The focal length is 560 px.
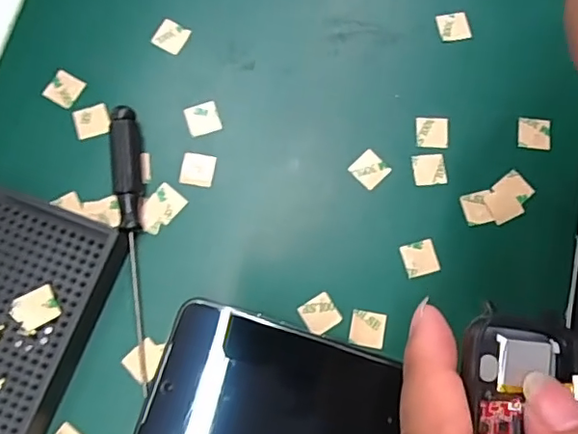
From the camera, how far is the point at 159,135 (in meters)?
0.274

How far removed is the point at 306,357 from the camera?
23.8 cm

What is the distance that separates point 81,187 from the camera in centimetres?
26.8

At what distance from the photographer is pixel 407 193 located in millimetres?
271

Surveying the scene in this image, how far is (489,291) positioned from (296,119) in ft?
0.406

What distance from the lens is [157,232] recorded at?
26.3 centimetres

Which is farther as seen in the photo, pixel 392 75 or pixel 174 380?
pixel 392 75

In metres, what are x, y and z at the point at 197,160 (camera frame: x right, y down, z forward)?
(-0.045, -0.027, 0.271)

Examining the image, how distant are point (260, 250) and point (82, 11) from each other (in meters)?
0.159

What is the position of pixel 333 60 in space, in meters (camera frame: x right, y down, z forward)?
(0.023, -0.080, 0.286)

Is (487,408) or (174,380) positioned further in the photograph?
(174,380)

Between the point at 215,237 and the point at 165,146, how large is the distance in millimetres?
52

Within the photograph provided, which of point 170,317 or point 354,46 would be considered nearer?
point 170,317

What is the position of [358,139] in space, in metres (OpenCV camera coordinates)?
(0.035, -0.038, 0.277)

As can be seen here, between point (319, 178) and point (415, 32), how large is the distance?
3.77 inches

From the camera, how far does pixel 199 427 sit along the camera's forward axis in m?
0.229

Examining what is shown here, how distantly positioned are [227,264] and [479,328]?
13.3 centimetres

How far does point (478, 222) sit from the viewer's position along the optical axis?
0.268 metres

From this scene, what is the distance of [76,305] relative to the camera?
0.793ft

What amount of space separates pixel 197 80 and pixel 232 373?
0.473 ft

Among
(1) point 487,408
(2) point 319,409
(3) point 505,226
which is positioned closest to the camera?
(1) point 487,408

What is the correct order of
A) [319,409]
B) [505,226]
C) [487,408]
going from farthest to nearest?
[505,226] → [319,409] → [487,408]

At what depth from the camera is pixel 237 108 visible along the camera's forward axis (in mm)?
279
